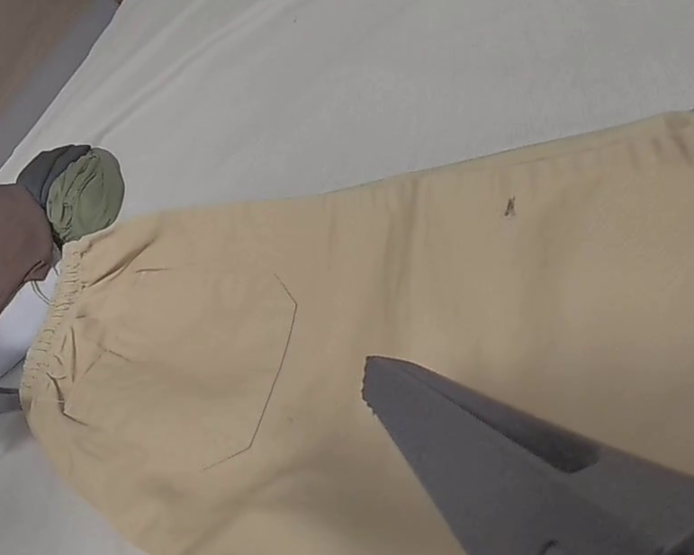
<question>camera to the point at 84,26 distance pls
A. 60.0 cm
B. 168.7 cm
C. 100.6 cm</question>
<answer>C</answer>
<question>Is the point at 90,27 nearer to the camera than the point at 109,391, or the other way round?
A. the point at 90,27
B. the point at 109,391</question>
<answer>B</answer>
<question>Would the point at 507,52 be farther from the viewpoint than the point at 491,338?
A. Yes
B. No</question>
<answer>A</answer>
<question>Is the point at 200,219 in excess of 70 cm from the lens?
A. No
B. Yes</question>
<answer>A</answer>
<question>The point at 570,27 — depth?
A. 4.8 cm
B. 29.5 cm
C. 8.8 cm
D. 16.1 cm</question>
<answer>B</answer>
<question>Estimate how far the point at 90,27 lies from the point at 507,52 in the physical scene.
A. 1163.6 cm
B. 545.6 cm
C. 119.9 cm
D. 255.8 cm</question>
<answer>C</answer>
